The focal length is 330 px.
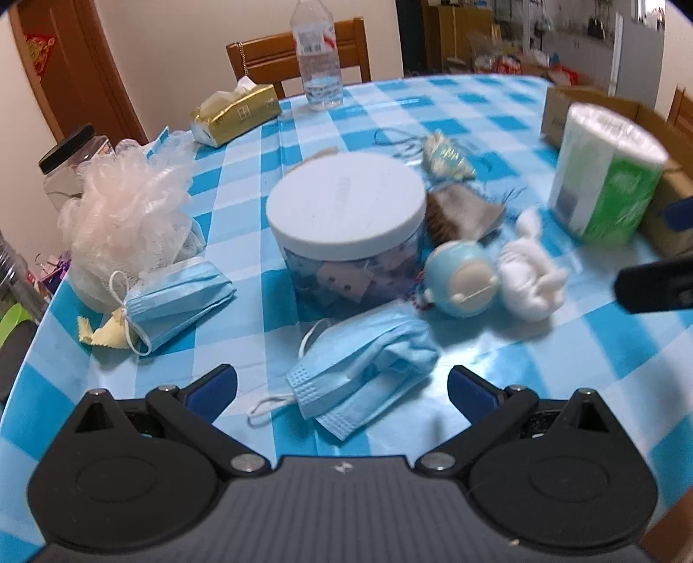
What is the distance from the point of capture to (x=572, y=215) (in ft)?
0.73

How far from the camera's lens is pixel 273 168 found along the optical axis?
358 millimetres

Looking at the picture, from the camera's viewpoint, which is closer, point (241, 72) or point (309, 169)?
point (309, 169)

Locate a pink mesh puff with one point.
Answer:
(126, 217)

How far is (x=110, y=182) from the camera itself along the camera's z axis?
0.20 metres

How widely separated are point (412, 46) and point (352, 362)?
4120 millimetres

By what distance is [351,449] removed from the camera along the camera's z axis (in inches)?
6.22

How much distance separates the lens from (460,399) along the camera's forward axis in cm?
11.9

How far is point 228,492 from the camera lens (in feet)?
0.16

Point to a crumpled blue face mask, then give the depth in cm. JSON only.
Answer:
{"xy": [364, 368], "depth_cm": 15.9}

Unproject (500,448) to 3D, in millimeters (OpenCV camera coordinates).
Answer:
(34, 34, 58)

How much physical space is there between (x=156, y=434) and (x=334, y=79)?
524mm

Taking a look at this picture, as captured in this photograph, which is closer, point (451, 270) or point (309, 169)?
point (451, 270)

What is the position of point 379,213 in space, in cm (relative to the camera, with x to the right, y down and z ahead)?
(1.9, -4.1, 16.9)

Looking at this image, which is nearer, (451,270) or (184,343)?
(451,270)

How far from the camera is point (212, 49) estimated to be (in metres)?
1.39

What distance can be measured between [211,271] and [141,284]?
5.7 centimetres

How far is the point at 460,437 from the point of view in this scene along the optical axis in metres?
0.07

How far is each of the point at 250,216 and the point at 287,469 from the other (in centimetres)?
28.0

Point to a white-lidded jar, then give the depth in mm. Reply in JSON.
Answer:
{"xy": [347, 225], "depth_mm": 165}
